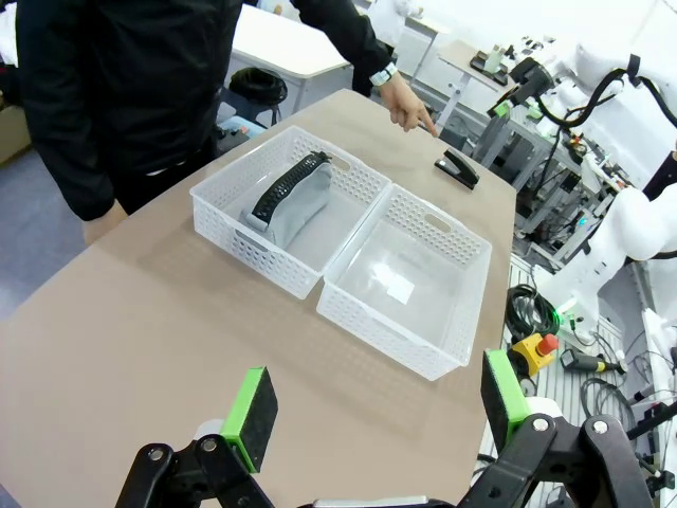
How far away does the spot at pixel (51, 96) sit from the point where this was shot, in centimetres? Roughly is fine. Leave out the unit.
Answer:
35
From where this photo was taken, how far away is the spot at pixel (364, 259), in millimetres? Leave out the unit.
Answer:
618
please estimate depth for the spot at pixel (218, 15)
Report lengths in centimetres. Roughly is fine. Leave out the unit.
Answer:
48
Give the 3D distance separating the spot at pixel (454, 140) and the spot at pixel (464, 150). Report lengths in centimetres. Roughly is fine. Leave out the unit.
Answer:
17
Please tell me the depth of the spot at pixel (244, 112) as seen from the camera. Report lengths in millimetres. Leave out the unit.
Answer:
2105
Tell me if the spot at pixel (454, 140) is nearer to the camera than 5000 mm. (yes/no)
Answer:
yes
